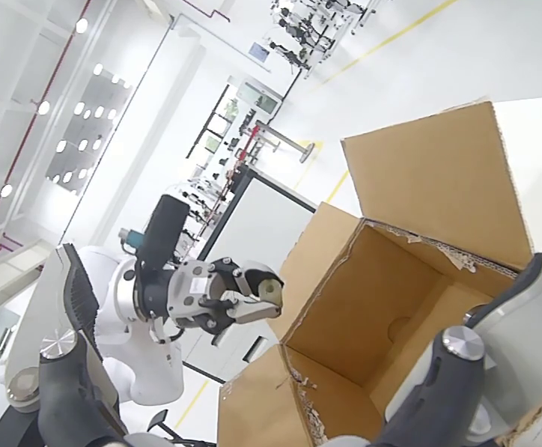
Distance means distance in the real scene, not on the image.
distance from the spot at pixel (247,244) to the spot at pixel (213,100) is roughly 13ft
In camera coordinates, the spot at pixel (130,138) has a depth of 16ft.
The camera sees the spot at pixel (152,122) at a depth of 16ft.
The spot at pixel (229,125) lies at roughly 16ft from the camera.
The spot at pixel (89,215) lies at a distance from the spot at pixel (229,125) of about 8ft.
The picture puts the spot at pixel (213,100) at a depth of 16ft.
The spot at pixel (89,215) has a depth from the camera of 17ft.
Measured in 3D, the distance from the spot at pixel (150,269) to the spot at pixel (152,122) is 16ft.
